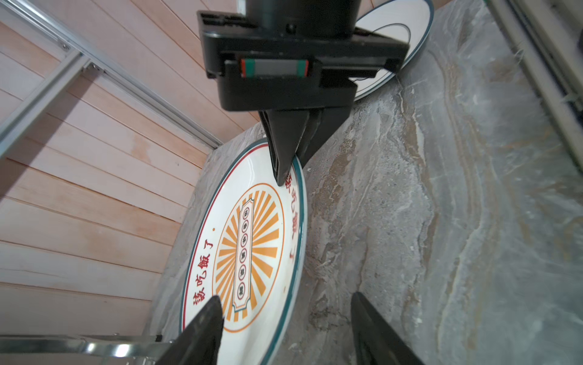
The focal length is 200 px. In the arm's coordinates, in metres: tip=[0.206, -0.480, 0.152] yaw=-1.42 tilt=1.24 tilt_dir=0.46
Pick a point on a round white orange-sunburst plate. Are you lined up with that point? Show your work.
Round white orange-sunburst plate: pixel (246, 265)
Where the gripper would land, going straight down: (390, 329)
Error right in the picture ≈ -0.072 m
Error up in the picture ≈ 0.042 m
Picture right, in the arm's axes = (cos(yaw), sin(yaw)) = (cos(-1.42), sin(-1.42)) = (0.150, -0.989)
Picture up, in the arm's axes = (-sin(yaw), cos(yaw)) = (0.989, 0.150)
Move = error right * picture right + error up * picture up = -0.072 * (0.150, -0.989) + 0.042 * (0.989, 0.150) = (0.031, 0.078) m
New position = tip + move = (0.206, -0.480) + (0.031, 0.078) = (0.237, -0.402) m
Length of the move = sqrt(0.031^2 + 0.078^2) = 0.084 m
Lined up (within 0.02 m)? 0.084 >= 0.02, so no
